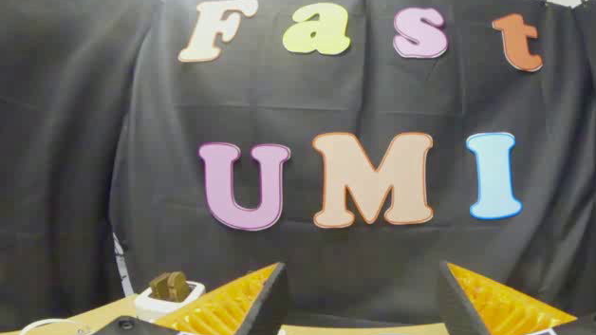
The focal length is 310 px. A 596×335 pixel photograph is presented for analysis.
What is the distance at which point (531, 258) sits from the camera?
752mm

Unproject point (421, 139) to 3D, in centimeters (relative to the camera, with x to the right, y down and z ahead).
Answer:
(37.7, -9.5, 89.5)

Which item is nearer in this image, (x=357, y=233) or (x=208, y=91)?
(x=357, y=233)

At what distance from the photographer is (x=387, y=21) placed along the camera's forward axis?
97.7cm

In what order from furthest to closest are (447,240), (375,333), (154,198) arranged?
(154,198), (447,240), (375,333)

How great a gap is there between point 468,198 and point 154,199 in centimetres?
103.0

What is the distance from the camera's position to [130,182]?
100.6cm

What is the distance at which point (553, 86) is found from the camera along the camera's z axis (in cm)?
80.8

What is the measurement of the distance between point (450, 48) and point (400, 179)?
22.31 inches

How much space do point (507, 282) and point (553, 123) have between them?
64.8cm

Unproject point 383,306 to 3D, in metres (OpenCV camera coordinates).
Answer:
(0.239, 0.499, 0.849)

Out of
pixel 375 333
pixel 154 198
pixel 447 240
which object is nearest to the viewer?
pixel 375 333

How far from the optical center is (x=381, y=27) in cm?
98.0

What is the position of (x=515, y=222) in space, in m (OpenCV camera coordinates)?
(0.665, 0.216, 0.786)

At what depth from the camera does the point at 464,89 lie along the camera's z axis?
0.892m

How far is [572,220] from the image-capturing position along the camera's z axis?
724 mm

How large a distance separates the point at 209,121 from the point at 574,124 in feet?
4.173

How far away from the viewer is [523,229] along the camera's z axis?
76.5 cm

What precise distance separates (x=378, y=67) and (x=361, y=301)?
34.24 inches

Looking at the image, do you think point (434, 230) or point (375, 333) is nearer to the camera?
point (375, 333)

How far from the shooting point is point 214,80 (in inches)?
40.80

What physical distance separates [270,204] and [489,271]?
2.354 ft
